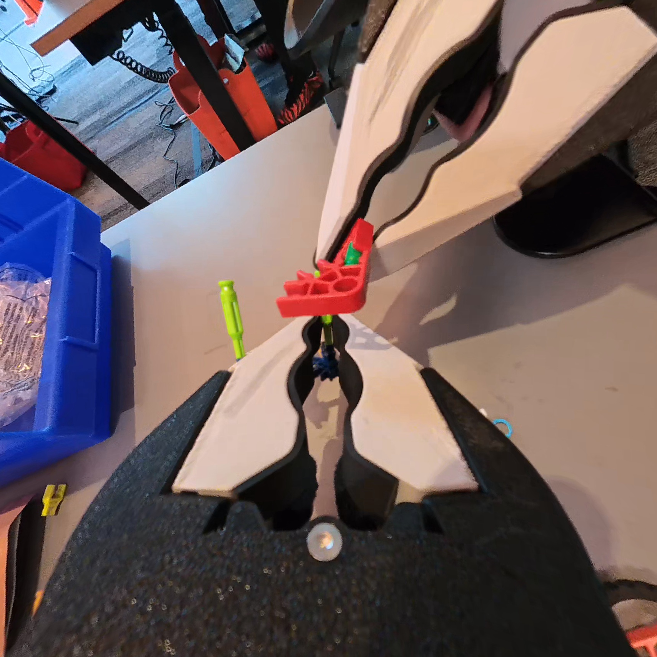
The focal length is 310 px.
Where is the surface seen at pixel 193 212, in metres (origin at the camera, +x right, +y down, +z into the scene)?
(-0.122, -0.105, 0.290)

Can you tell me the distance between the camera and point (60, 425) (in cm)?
17.6

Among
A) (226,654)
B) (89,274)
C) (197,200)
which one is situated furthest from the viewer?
(197,200)

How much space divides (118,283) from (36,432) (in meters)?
0.158

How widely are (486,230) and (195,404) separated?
18.5cm

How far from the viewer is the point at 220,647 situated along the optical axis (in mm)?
39

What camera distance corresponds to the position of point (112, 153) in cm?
201.7

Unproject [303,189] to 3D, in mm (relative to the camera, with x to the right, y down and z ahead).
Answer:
(-19, -110, 254)

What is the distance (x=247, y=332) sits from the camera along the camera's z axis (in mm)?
217

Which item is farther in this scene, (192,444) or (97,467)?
(97,467)

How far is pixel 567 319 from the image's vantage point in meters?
0.154

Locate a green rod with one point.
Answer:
(326,322)

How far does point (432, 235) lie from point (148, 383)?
0.221 metres

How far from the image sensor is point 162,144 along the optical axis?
1847mm

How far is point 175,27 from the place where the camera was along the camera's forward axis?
1004 mm

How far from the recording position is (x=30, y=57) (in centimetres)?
311.5

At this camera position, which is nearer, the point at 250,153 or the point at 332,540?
the point at 332,540
